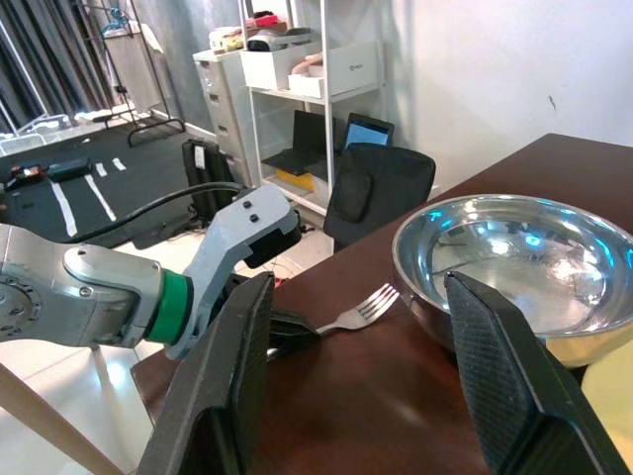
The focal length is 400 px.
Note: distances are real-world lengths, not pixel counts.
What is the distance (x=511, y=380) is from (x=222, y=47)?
180.7cm

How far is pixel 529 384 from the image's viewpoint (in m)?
0.067

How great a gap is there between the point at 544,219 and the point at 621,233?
48mm

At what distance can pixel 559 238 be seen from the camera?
0.293 metres

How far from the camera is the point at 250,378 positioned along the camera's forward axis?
0.247 ft

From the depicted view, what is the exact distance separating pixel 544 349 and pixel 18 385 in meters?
0.866

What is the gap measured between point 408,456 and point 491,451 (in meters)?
0.175

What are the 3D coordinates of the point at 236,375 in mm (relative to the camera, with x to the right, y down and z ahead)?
(-14, 25, 70)

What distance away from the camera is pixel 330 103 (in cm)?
122.9

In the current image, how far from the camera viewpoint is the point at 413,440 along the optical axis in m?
0.235

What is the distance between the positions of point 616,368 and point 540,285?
0.216 ft

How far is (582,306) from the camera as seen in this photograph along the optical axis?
10.18 inches

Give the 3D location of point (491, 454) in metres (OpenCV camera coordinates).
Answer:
(0.034, 0.043, 0.077)

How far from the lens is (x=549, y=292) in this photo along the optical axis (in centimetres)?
27.4

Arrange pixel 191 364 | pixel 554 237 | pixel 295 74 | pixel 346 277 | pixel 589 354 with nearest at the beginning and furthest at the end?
pixel 191 364 < pixel 589 354 < pixel 554 237 < pixel 346 277 < pixel 295 74

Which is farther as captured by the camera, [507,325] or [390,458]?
[390,458]

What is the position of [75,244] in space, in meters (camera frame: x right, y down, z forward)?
(-0.143, 0.008, 0.239)

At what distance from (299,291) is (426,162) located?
2.116ft

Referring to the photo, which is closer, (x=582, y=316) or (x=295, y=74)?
(x=582, y=316)

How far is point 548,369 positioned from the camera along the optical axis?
0.069 m

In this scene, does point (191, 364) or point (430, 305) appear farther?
point (430, 305)

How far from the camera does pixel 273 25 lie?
1.512m

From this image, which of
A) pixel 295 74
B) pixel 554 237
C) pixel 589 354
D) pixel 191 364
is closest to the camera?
pixel 191 364
